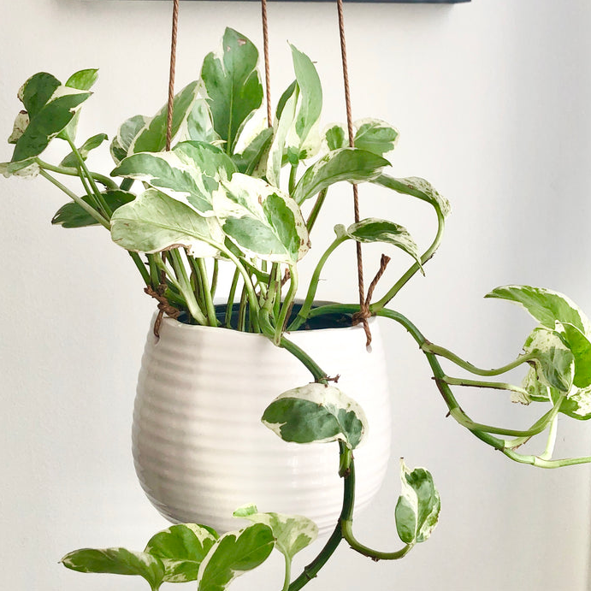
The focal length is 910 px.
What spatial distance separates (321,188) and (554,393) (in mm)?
202

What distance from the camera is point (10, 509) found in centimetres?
95

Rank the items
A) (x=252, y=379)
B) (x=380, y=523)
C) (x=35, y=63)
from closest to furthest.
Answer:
1. (x=252, y=379)
2. (x=35, y=63)
3. (x=380, y=523)

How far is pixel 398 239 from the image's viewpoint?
1.91ft

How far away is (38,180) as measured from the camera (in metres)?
0.91

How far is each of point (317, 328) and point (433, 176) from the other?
0.42 meters

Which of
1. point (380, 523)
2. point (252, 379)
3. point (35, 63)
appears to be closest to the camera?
point (252, 379)

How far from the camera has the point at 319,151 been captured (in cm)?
66

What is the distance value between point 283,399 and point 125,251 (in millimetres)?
468

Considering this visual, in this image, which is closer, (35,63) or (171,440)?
(171,440)

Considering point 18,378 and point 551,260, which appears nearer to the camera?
point 18,378

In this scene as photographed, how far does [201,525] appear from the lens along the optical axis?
1.81ft

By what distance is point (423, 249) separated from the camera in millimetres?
1049

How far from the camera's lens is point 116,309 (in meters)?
0.95

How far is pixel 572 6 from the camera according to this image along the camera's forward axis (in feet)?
3.46

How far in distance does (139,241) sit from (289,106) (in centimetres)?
15

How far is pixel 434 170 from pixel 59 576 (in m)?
0.60

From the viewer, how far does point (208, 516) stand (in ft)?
1.94

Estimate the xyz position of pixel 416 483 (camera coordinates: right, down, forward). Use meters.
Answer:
(0.08, 0.12, 0.59)

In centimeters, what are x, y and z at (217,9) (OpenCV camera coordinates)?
(-8, -29, 93)

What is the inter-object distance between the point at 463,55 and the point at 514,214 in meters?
0.20

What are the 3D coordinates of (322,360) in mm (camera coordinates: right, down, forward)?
(18, 42, 587)
